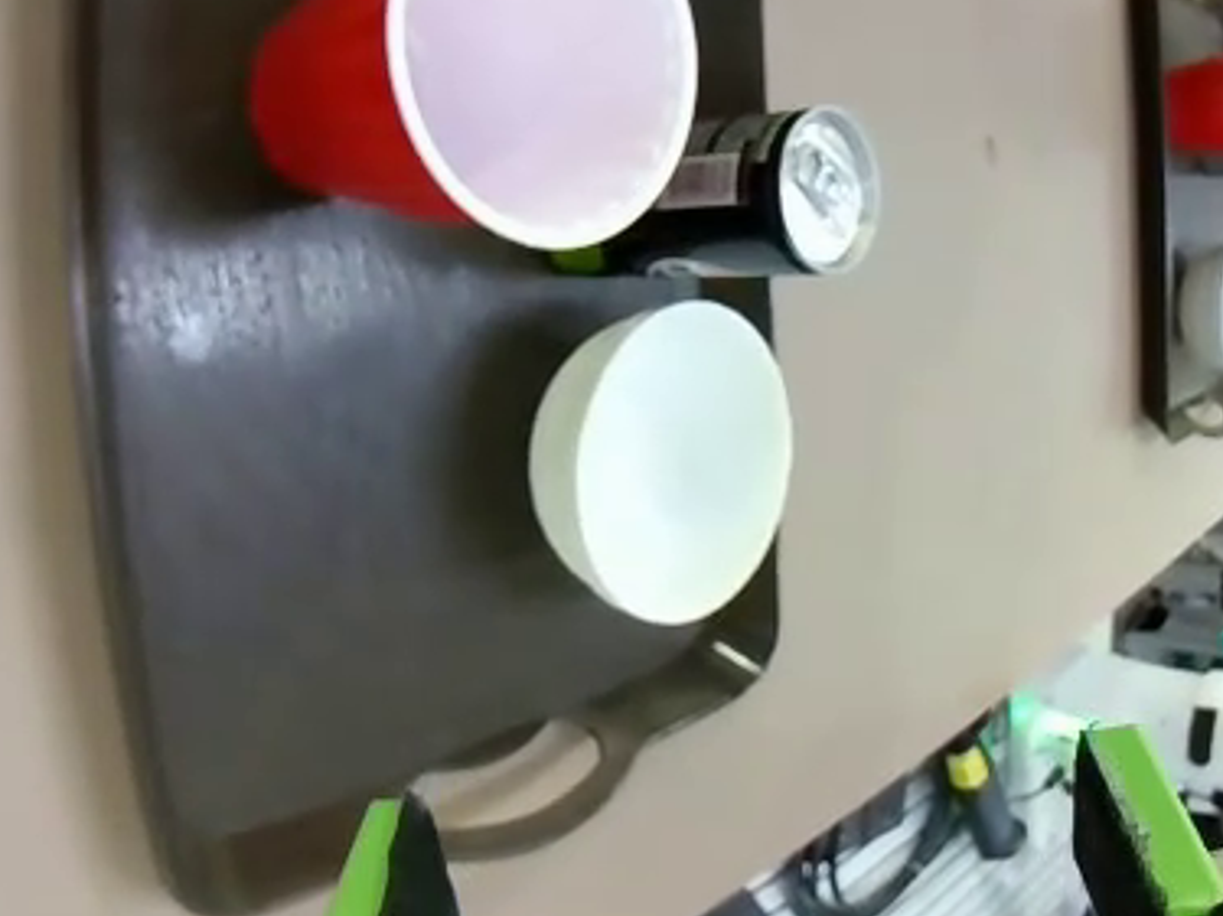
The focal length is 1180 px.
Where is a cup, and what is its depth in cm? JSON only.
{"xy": [494, 70], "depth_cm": 34.5}
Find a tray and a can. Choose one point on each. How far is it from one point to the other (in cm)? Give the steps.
Tray: pixel (350, 614), depth ≈ 38.7 cm
Can: pixel (777, 190), depth ≈ 35.0 cm
Offset in the image plane ≈ 19.8 cm
Depth offset = 38.7 - 35.0 = 3.7 cm
Distance = √(offset in the image plane² + depth offset²) = √(19.8² + 3.7²) = 20.1 cm
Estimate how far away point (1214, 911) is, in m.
0.089
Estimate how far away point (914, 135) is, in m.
0.632
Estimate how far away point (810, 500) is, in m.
0.571
